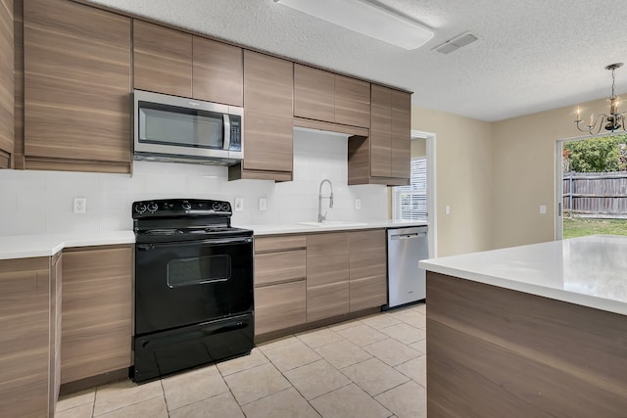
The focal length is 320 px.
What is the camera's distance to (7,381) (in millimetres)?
1487

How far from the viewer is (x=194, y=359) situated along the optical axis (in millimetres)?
2234

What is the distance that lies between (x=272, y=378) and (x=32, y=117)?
2236 mm

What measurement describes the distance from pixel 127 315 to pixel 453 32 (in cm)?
312

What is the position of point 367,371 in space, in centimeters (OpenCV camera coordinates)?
(37, 112, 220)

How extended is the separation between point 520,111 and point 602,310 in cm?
466

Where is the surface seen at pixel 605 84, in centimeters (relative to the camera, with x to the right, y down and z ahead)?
(327, -139, 356)

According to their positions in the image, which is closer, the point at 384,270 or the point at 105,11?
the point at 105,11

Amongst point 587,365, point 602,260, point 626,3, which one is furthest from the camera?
point 626,3

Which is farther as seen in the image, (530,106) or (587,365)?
(530,106)

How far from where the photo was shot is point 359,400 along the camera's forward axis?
1878 millimetres

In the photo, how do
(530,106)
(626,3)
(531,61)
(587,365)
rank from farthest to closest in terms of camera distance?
(530,106) → (531,61) → (626,3) → (587,365)

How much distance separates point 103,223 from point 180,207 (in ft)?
1.84

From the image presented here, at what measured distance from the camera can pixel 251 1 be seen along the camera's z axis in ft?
6.89

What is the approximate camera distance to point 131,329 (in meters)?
2.06

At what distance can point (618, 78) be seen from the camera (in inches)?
133

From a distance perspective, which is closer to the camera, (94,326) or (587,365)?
(587,365)

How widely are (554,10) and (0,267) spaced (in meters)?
3.57

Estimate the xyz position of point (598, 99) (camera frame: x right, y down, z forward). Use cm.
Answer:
(363, -140, 406)

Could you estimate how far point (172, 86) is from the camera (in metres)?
2.37

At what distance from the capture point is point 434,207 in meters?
4.54

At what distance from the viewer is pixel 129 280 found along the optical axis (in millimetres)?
2051

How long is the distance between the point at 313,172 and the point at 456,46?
175 cm
